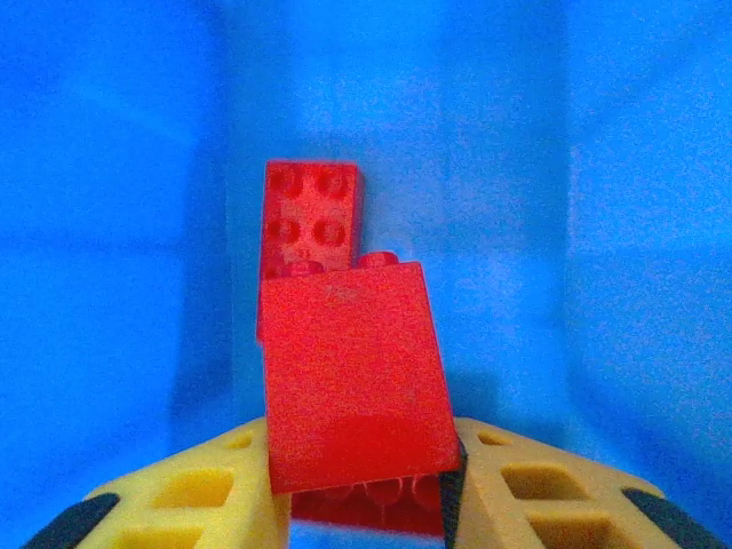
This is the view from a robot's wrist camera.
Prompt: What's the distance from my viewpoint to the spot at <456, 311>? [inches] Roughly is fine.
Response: About 6 in.

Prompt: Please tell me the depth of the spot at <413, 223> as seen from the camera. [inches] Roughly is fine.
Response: About 7 in.

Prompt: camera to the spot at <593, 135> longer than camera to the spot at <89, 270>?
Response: Yes.

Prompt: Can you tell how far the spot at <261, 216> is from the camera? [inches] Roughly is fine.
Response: About 7 in.

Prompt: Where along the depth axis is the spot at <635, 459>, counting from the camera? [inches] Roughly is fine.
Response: About 4 in.

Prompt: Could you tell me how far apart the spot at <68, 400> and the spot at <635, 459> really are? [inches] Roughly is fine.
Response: About 5 in.

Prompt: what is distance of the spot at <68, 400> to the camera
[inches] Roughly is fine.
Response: About 4 in.

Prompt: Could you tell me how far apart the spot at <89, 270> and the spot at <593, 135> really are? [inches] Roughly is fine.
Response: About 6 in.

